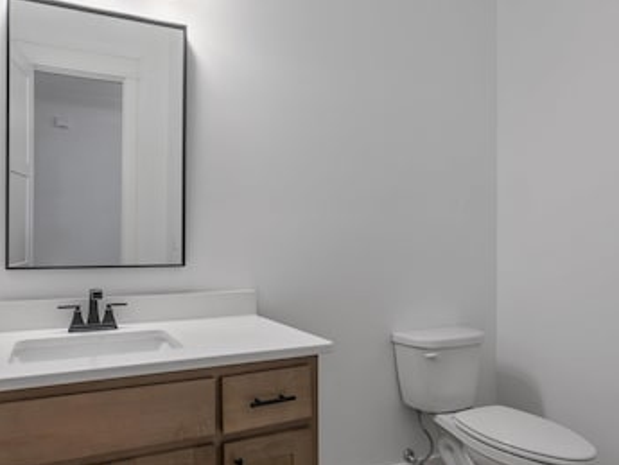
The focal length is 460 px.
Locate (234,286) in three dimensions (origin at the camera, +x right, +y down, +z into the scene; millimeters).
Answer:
(-317, 217, 1826)

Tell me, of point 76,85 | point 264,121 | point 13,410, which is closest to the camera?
point 13,410

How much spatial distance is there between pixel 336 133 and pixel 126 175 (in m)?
0.96

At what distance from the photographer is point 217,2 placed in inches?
70.8

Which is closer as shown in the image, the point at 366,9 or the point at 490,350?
the point at 366,9

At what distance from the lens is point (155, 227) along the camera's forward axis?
64.7 inches

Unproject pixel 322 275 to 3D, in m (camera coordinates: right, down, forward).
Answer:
(0.03, 0.19, 2.06)

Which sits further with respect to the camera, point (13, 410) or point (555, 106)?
point (555, 106)

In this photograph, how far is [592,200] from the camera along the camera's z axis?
2.31 metres

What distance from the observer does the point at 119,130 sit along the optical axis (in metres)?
1.58

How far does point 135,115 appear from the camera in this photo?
1.61 m

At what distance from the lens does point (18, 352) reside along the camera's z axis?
4.12 feet

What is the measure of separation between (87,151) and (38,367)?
0.81 metres

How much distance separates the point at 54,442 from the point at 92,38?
51.7 inches

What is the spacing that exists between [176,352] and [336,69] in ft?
4.81

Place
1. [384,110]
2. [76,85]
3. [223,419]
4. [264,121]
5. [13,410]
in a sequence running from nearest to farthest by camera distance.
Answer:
[13,410] < [223,419] < [76,85] < [264,121] < [384,110]

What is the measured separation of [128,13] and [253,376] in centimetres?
135

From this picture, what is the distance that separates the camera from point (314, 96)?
205 centimetres

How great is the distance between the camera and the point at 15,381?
0.93 meters

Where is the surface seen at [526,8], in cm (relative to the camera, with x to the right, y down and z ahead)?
(105, -112, 257)

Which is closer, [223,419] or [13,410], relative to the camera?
[13,410]

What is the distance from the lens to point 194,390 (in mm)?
1194

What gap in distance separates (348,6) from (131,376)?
1845 millimetres
